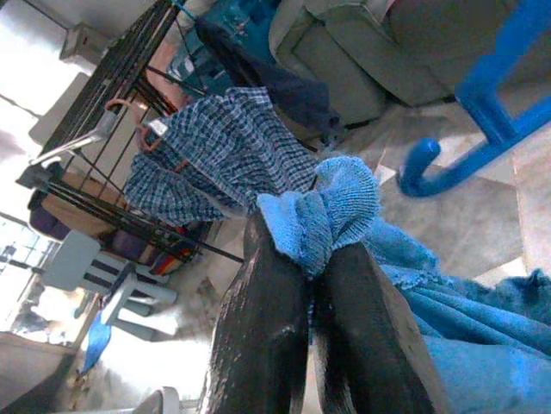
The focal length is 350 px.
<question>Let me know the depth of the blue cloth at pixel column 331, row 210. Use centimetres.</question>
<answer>Roughly 7.5 cm</answer>
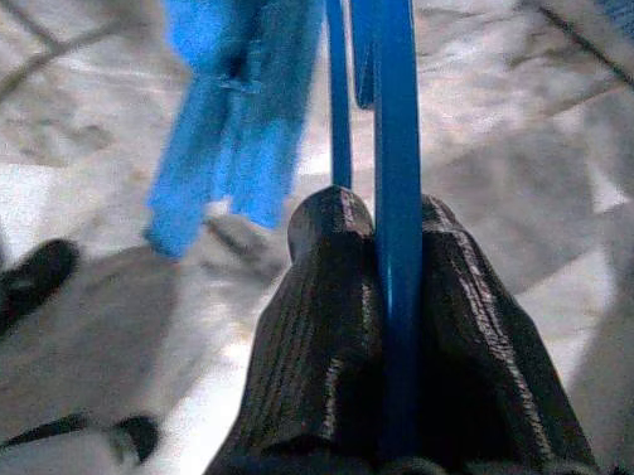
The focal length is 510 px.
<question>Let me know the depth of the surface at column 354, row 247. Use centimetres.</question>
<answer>Roughly 7.0 cm</answer>
